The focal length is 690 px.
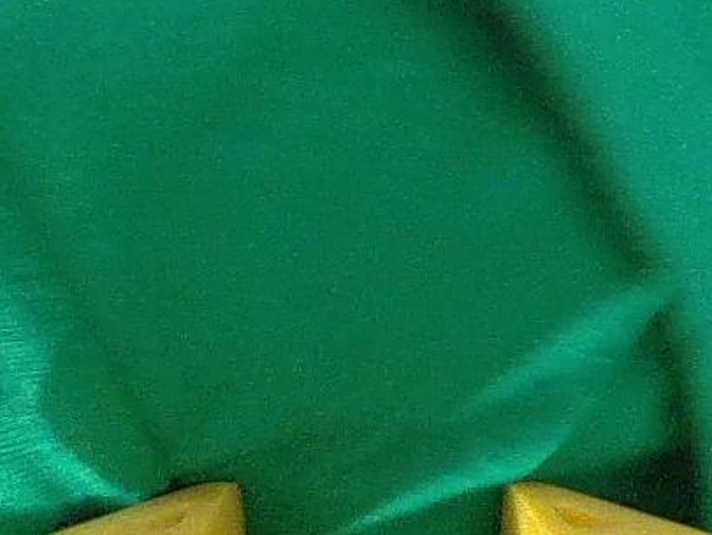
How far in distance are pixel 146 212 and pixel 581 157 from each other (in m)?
0.057

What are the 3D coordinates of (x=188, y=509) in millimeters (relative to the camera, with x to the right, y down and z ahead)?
(-19, 28, 81)

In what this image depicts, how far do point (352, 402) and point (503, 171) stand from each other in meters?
0.037

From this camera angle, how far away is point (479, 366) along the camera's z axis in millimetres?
93

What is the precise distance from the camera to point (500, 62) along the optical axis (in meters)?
0.089

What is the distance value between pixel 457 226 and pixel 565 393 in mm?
27

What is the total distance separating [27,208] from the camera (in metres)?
0.086

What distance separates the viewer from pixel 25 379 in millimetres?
86

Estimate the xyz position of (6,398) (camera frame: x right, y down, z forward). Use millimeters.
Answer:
(-43, 16, 85)

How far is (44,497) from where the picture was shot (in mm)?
89

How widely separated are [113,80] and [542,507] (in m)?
0.073

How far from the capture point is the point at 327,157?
3.54 inches

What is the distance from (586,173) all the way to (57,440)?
0.249 feet

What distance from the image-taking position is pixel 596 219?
9.2 centimetres

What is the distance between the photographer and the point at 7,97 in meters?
0.084

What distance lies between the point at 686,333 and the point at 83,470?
8.2cm

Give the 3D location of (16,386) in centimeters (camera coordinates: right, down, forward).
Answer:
(-4.2, 1.5, 8.5)

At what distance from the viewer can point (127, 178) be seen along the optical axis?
0.287ft
